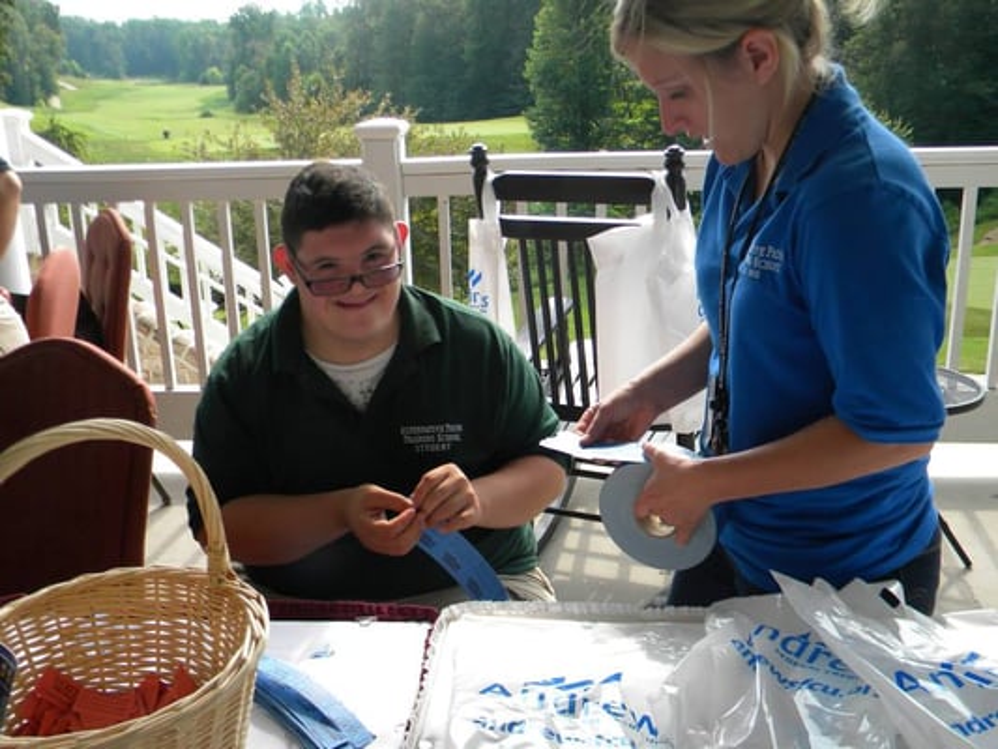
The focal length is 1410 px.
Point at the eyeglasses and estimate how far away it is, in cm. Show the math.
Position in the image: (349, 279)
Endpoints: (302, 281), (401, 274)
Size in the image = √((401 − 302)² + (281 − 274)²) = 99 px
Physical size ≈ 12.1 cm
Depth = focal length × physical size / size in the image = 1410 × 12.1 / 99 = 172.3 cm
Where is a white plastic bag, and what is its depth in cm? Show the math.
Position in the image: (646, 296)
Endpoints: (658, 173), (673, 427)
Size in the image = √((673 − 658)² + (427 − 173)²) = 254 px
Physical size ≈ 48.9 cm
Depth = focal length × physical size / size in the image = 1410 × 48.9 / 254 = 271.5 cm
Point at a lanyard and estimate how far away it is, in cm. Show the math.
Position in the image: (729, 294)
Endpoints: (710, 448), (811, 96)
Size in the image = √((811 − 710)² + (448 − 96)²) = 366 px
Physical size ≈ 41.3 cm
Depth = focal length × physical size / size in the image = 1410 × 41.3 / 366 = 159.1 cm
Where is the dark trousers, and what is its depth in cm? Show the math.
Position in the image: (734, 585)
Endpoints: (671, 585), (939, 575)
Size in the image = √((939 − 671)² + (585 − 575)²) = 268 px
Physical size ≈ 31.4 cm
Depth = focal length × physical size / size in the image = 1410 × 31.4 / 268 = 165.2 cm
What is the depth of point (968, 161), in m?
3.066
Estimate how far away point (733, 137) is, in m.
1.464
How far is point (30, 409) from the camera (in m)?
1.676
